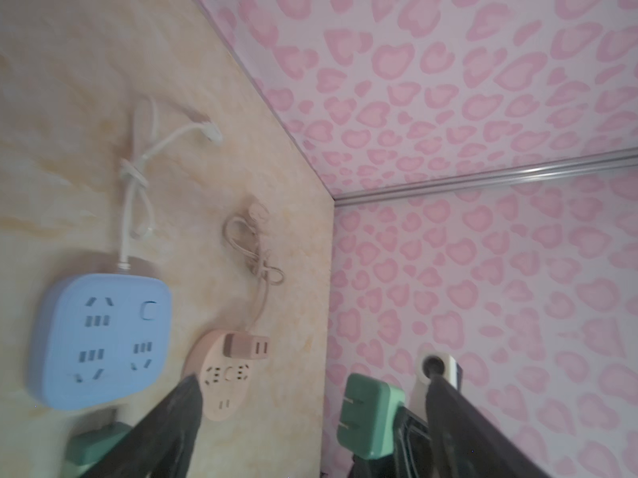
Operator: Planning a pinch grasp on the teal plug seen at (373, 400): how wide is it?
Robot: 35 mm
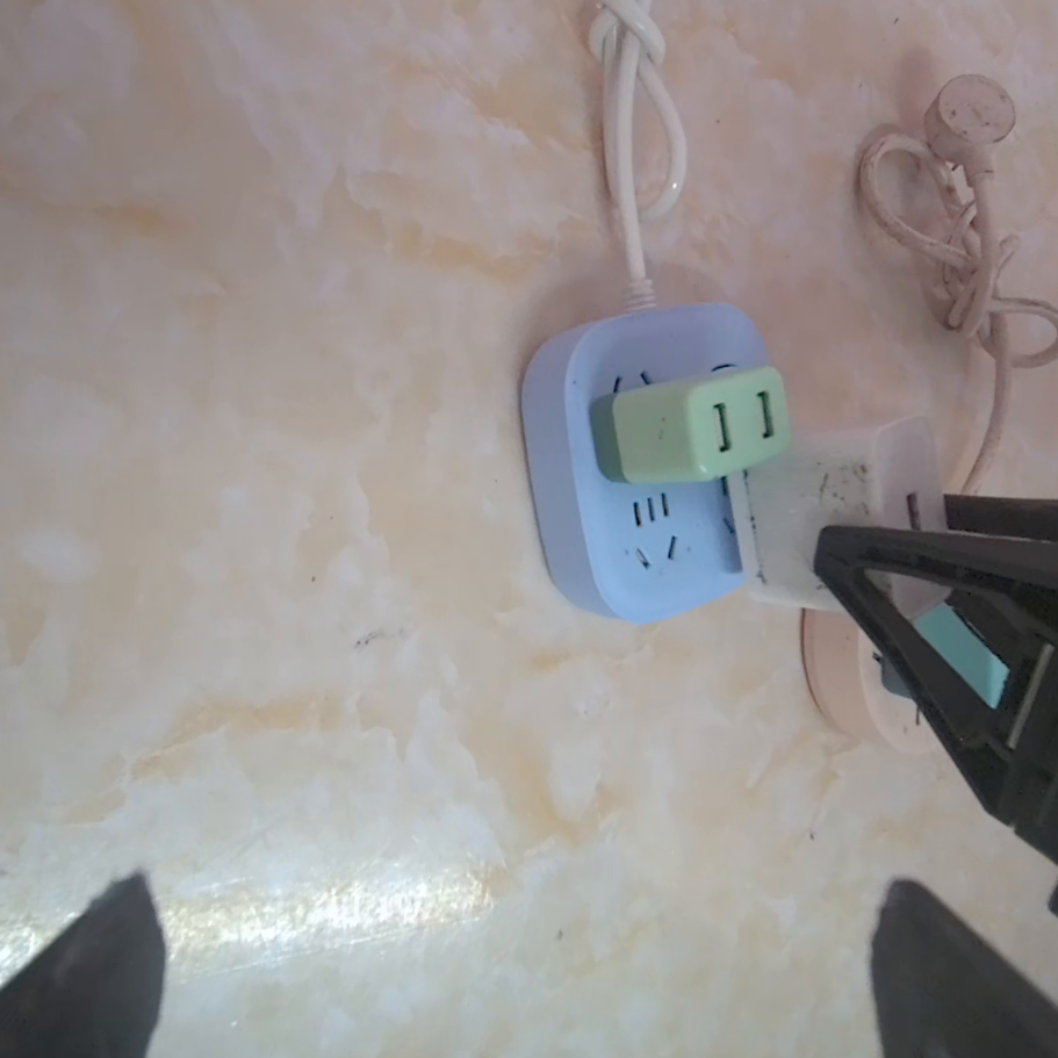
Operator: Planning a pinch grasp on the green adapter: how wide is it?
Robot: 27 mm
